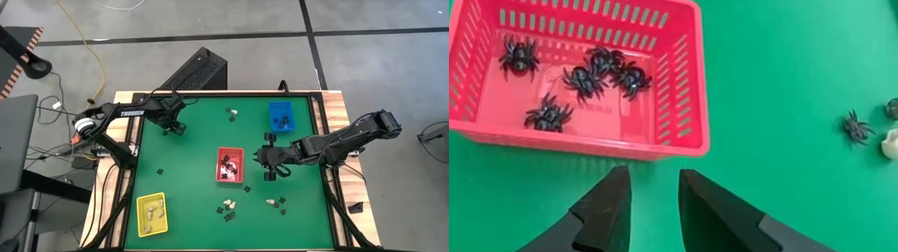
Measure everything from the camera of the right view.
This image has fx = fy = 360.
(1) how far should the hand go to the side and up or down to be in front of the red tray at (463, 77)
A rough figure will do.
Solution: Left 11 cm, up 1 cm
(2) Report the distance the red tray at (463, 77) lies ahead of the fingertips along the gripper's heading. A rough figure will do.
Solution: 11 cm
